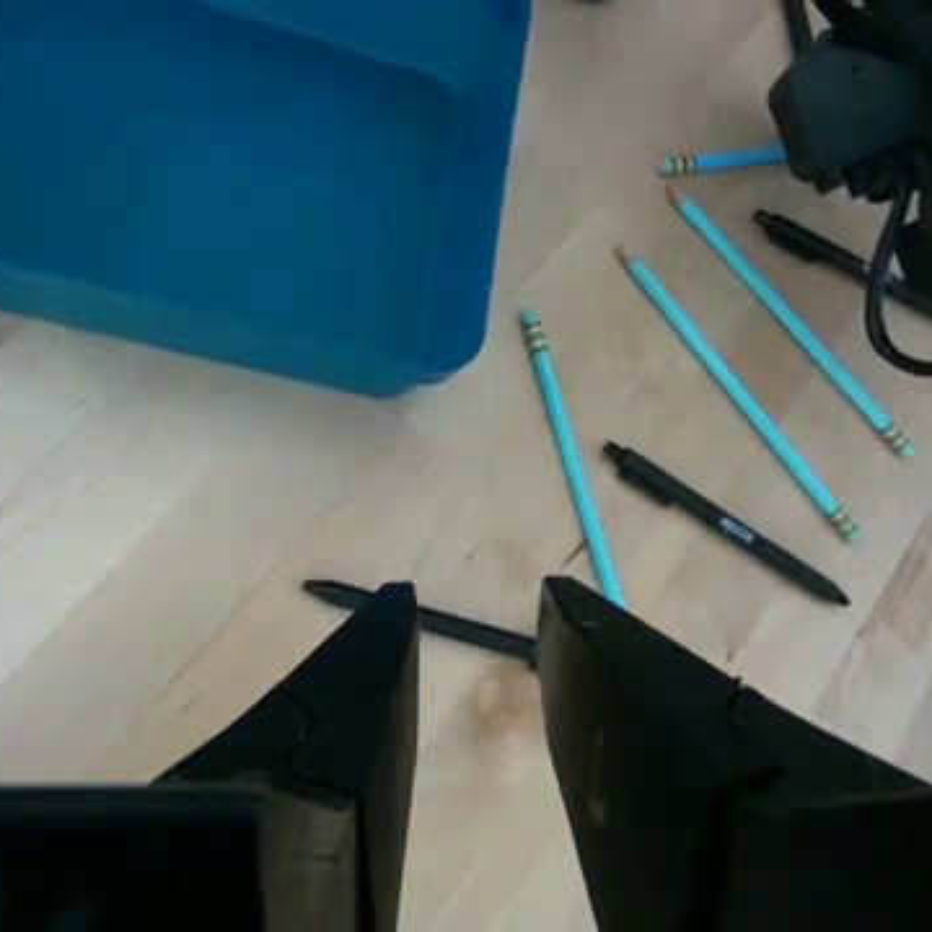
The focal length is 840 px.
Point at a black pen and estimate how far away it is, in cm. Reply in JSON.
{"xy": [666, 490], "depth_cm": 39.0}
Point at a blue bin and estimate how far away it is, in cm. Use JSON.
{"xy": [195, 177], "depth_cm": 36.9}
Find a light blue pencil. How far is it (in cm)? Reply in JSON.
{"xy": [526, 314], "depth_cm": 39.5}
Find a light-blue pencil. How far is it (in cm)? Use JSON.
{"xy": [682, 203], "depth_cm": 43.0}
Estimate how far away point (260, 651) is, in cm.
33.9
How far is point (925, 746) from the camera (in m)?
0.407
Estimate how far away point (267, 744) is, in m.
0.064
